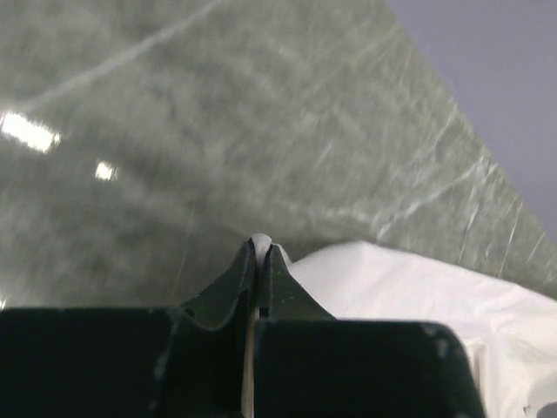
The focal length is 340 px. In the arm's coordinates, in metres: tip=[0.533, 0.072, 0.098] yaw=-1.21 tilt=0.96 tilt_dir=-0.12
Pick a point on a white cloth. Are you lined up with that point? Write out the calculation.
White cloth: at (503, 322)
Going straight down, the gripper lands at: (201, 231)
Error right in the picture ≈ 0.374 m
Error up in the picture ≈ -0.134 m
Picture right, in the arm's axes = (cos(yaw), sin(yaw)) = (cos(-1.21), sin(-1.21)) = (0.353, -0.936)
Picture up, in the arm's axes = (-sin(yaw), cos(yaw)) = (0.936, 0.353)
Move = error right · picture right + error up · picture up = 0.374 · (0.353, -0.936) + (-0.134) · (0.936, 0.353) = (0.007, -0.397) m
Target = tip + move = (0.533, 0.072) + (0.007, -0.397) = (0.540, -0.325) m
Distance to move = √(0.007² + (-0.397)²) = 0.397 m
Lined up (within 0.02 m)? 0.397 ≥ 0.02, so no
